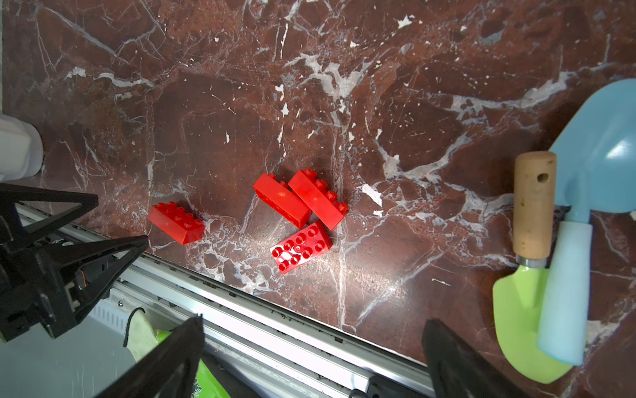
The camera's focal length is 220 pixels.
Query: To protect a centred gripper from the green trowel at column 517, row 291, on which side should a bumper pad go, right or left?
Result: right
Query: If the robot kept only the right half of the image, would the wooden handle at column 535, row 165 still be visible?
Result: yes
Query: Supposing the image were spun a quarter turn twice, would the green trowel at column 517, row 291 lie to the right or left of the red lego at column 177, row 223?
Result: left
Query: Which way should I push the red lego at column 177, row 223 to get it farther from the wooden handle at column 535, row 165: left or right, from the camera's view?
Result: left
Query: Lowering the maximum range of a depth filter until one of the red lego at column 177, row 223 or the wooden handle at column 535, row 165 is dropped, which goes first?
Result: the red lego
